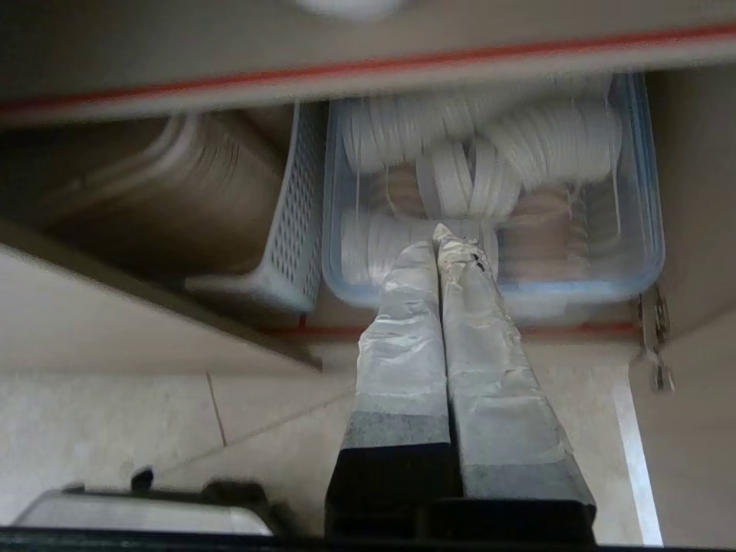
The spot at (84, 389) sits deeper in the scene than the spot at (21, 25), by 49.2 cm.
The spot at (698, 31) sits 24.4 cm from the camera.
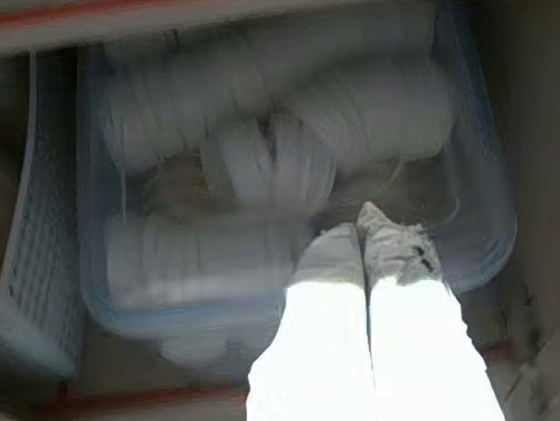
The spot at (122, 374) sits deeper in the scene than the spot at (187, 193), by 14.3 cm.
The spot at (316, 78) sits 58.1 cm from the camera.
